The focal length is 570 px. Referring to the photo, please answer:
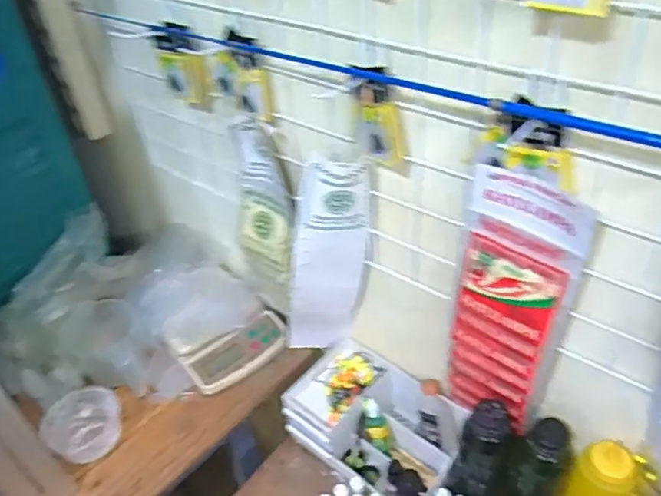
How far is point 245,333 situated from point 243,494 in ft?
0.735

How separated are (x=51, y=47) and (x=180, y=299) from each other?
0.417 m

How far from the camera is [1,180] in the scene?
84.2 cm

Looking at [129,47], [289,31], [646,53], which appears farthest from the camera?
[129,47]

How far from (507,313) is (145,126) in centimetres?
60.2

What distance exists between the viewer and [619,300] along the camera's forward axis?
1.768 ft

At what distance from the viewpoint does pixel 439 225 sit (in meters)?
0.617

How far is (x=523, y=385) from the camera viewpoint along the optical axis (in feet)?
2.111

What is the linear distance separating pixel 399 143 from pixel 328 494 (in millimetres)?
470

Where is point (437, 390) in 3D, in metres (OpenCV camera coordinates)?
(0.148, 0.197, 0.790)

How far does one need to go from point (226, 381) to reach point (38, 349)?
0.920 ft

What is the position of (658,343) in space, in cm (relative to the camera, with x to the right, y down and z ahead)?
(29.7, 8.7, 51.7)

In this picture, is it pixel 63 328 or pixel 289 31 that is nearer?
pixel 289 31

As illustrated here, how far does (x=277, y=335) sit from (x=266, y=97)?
0.376 metres

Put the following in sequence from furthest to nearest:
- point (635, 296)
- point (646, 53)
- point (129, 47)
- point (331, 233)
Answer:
point (129, 47) > point (331, 233) > point (635, 296) > point (646, 53)

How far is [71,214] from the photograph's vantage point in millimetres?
964

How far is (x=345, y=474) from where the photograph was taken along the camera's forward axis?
2.575 feet

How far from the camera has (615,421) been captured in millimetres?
625

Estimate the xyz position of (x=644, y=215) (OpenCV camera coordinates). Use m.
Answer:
(0.257, -0.027, 0.467)

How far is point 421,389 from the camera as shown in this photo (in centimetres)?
78.8

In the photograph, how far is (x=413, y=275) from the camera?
682 millimetres

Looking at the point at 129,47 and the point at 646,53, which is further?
the point at 129,47

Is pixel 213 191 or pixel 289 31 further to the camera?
pixel 213 191
